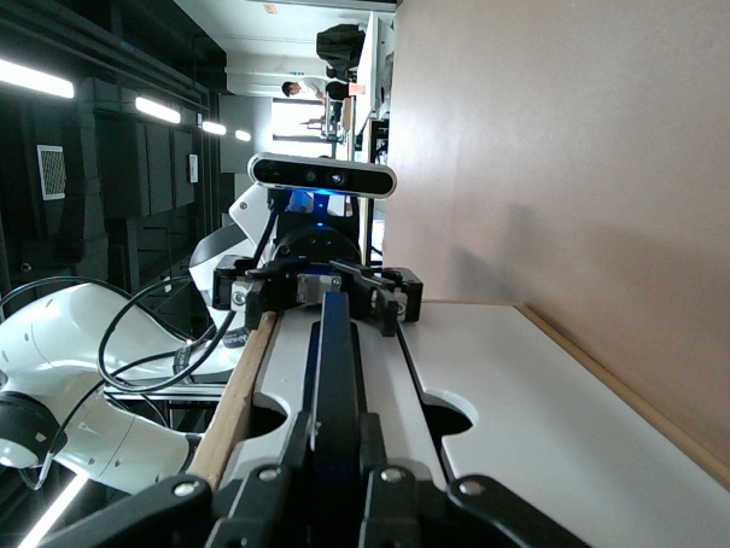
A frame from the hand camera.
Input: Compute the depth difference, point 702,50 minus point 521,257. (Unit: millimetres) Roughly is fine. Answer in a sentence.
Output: My estimate is -190 mm.
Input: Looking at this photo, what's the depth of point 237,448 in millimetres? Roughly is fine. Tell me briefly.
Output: 167 mm, roughly.
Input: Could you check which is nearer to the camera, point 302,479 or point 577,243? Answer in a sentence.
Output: The nearer one is point 302,479.
